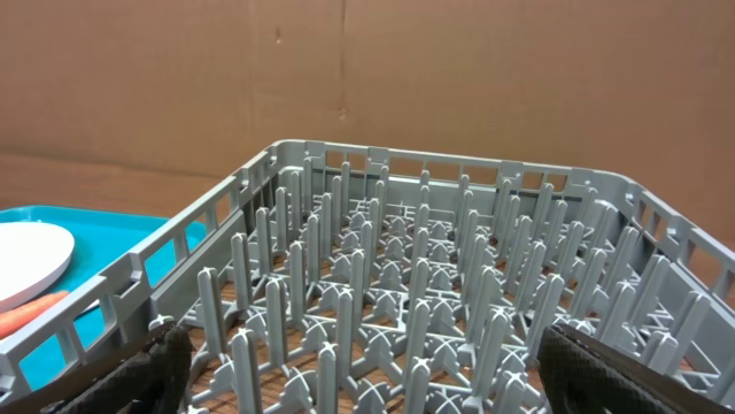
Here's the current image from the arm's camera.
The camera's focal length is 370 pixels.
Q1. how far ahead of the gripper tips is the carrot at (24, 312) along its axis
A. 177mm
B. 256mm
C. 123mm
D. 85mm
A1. A.

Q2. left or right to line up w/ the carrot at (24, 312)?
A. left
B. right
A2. A.

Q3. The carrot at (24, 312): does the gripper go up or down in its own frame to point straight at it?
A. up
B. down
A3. B.

